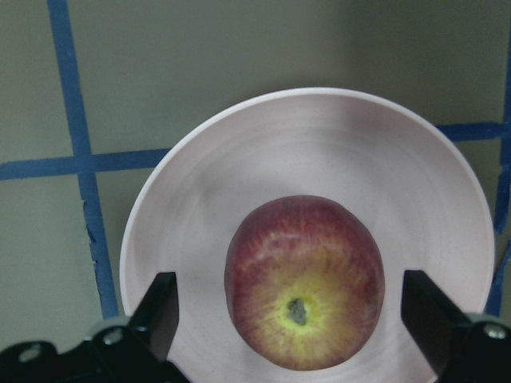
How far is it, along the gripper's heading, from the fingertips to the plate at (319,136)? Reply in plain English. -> 50 millimeters or so.
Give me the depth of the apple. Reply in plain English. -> About 149 millimeters from the camera.
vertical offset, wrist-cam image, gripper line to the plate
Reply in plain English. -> You need 58 millimeters up.
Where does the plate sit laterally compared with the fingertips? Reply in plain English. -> 18 millimeters right or so.
